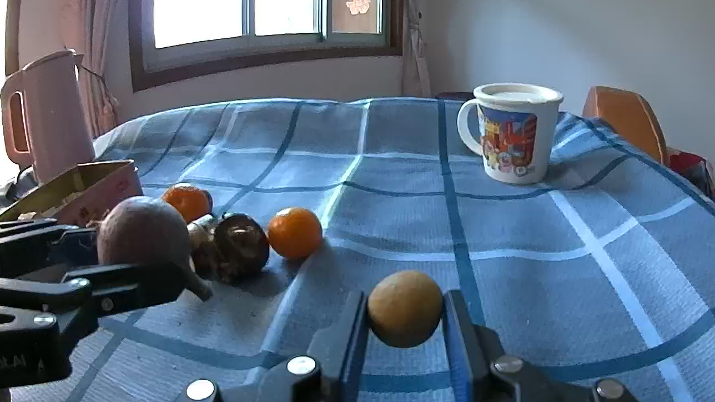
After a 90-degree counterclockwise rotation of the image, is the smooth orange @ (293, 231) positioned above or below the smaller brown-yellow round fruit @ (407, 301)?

below

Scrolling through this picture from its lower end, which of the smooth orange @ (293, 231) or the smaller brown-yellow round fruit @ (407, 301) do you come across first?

the smaller brown-yellow round fruit

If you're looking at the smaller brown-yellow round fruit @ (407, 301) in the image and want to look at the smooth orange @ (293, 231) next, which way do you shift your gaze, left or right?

left

